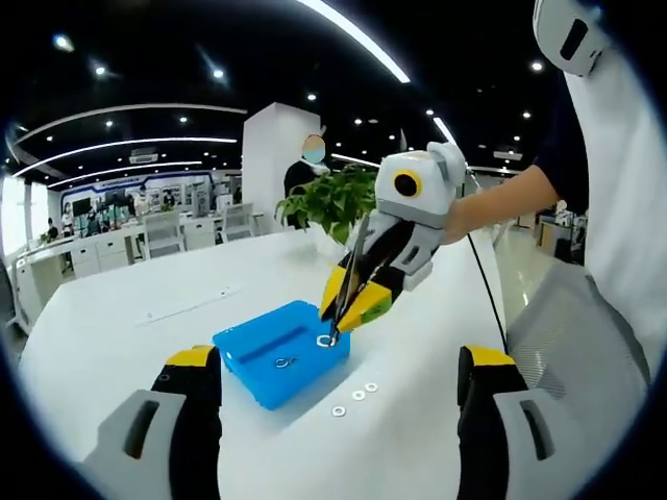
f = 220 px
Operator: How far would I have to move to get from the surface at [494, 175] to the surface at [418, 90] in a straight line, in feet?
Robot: The distance from the surface at [494, 175] to the surface at [418, 90] is 11.0 feet.
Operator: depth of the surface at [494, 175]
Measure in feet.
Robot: The distance from the camera to the surface at [494, 175] comes out to 14.6 feet.
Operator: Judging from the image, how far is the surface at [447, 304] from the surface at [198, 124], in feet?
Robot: From the surface at [447, 304] to the surface at [198, 124] it is 16.9 feet.
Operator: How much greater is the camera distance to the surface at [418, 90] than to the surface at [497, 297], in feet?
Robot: The distance from the camera to the surface at [418, 90] exceeds that to the surface at [497, 297] by 7.5 feet.
